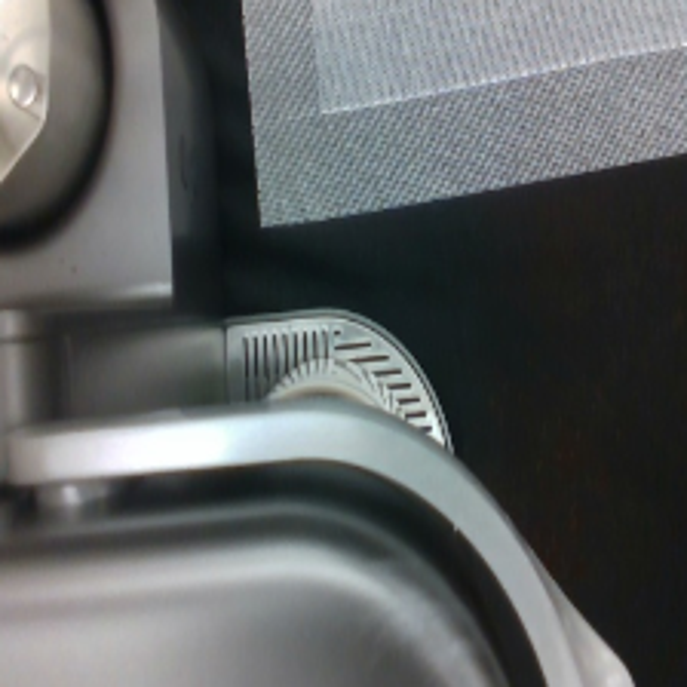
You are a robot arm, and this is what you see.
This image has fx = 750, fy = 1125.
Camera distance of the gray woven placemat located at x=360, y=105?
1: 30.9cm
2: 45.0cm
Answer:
2
